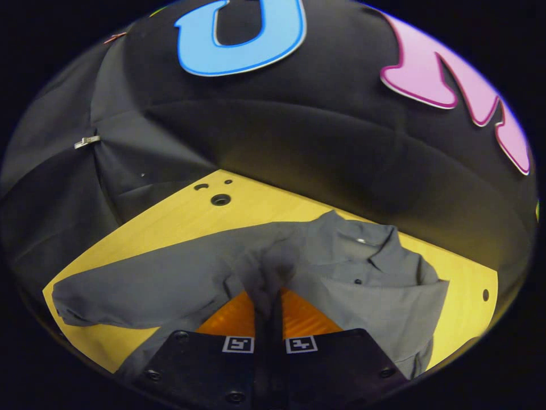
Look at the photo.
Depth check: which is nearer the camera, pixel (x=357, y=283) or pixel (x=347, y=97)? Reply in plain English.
Pixel (x=347, y=97) is closer.
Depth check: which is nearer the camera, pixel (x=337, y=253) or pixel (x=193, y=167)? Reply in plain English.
Pixel (x=337, y=253) is closer.
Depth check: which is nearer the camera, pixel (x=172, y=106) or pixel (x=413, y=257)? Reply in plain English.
Pixel (x=413, y=257) is closer.
